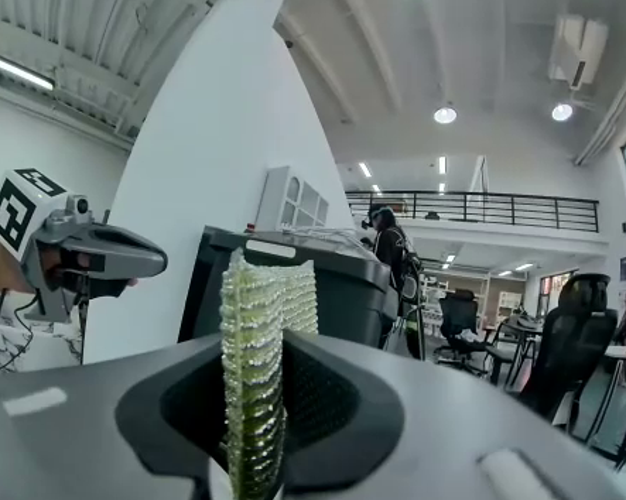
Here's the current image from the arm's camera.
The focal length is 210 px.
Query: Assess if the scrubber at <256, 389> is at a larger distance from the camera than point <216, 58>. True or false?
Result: False
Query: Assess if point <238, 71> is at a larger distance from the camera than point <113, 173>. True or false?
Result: False
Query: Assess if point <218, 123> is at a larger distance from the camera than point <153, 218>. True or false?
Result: True
